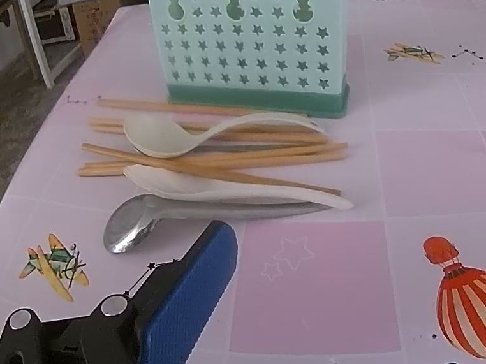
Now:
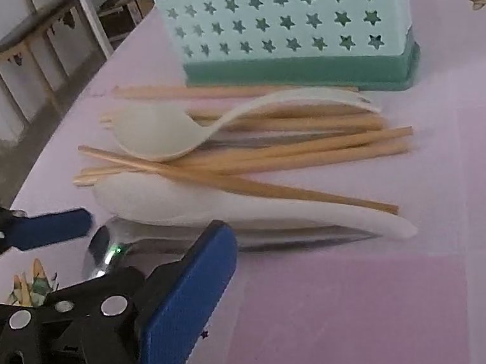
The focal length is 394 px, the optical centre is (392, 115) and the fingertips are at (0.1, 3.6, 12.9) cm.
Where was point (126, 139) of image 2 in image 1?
[139, 140]
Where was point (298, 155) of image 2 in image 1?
[267, 158]
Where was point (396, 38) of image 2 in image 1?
[337, 82]
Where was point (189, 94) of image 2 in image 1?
[173, 109]
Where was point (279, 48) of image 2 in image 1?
[251, 81]
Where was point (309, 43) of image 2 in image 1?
[275, 80]
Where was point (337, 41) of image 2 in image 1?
[295, 80]
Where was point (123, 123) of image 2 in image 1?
[132, 128]
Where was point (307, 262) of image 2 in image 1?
[282, 224]
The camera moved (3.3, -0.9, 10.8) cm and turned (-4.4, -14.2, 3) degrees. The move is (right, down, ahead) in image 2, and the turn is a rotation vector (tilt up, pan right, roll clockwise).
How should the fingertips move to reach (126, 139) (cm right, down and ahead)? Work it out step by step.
In image 1: (139, 140)
Lens distortion: significant, but it mostly cancels in the depth
Without the rotation = (139, 140) rotated by (4.4, 14.2, -3) degrees = (261, 118)
Shift in x = 261 - 126 = 135 px
Pixels from centre = 261 - 392 = -131 px
Depth = (focal length * move right - pixels from centre * move ahead) / shift = (394 * 3.3 - (-131) * 10.8) / 135 = (1300.2 - (-1414.8)) / 135 = 2715 / 135 = 20.1 cm
Right of the camera: about -16.3 cm
Down from the camera: about 1.5 cm
From the fingertips = (right, down, depth) - fingertips = (-16.3, 1.5, 20.1) - (0.1, 3.6, 12.9) = (-16.4, -2.1, 7.2) cm
Between the fingers? no
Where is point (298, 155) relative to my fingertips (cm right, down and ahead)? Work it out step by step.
In image 1: (267, 158)
Lens distortion: small
Without the rotation = (267, 158) rotated by (4.4, 14.2, -3) degrees = (370, 130)
Shift in x = 370 - 298 = 72 px
Pixels from centre = 370 - 392 = -22 px
Depth = (focal length * move right - pixels from centre * move ahead) / shift = (394 * 3.3 - (-22) * 10.8) / 72 = (1300.2 - (-237.6)) / 72 = 1537.8 / 72 = 21.4 cm
Right of the camera = (x - centre x) * depth / focal length = (298 - 392) * 21.4 / 394 = -5.1 cm
Down from the camera = (y - centre y) * depth / focal length = (155 - 115) * 21.4 / 394 = 2.2 cm
From the fingertips = (right, down, depth) - fingertips = (-5.1, 2.2, 21.4) - (0.1, 3.6, 12.9) = (-5.2, -1.4, 8.5) cm
Between the fingers? no
